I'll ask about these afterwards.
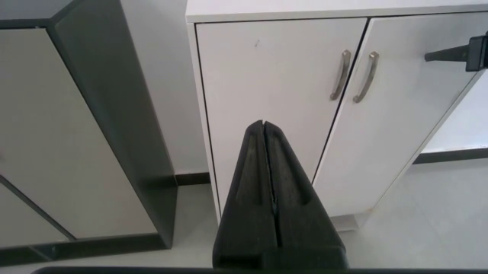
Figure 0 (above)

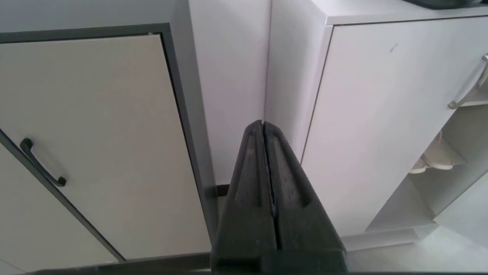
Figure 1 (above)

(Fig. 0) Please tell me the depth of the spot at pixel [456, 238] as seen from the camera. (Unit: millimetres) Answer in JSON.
{"value_mm": 917}
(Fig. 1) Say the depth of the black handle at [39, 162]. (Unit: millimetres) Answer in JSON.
{"value_mm": 381}
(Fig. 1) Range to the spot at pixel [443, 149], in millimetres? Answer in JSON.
{"value_mm": 684}
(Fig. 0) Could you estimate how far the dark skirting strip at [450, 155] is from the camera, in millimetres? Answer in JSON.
{"value_mm": 1127}
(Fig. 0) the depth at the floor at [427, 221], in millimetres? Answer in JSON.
{"value_mm": 953}
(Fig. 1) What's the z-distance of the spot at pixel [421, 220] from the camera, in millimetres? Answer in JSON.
{"value_mm": 775}
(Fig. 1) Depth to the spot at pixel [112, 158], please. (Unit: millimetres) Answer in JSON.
{"value_mm": 412}
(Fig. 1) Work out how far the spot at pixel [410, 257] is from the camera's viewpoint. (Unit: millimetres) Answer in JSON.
{"value_mm": 841}
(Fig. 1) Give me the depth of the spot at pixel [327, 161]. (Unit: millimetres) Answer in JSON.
{"value_mm": 473}
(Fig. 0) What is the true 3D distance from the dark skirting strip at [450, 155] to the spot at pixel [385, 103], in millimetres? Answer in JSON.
{"value_mm": 903}
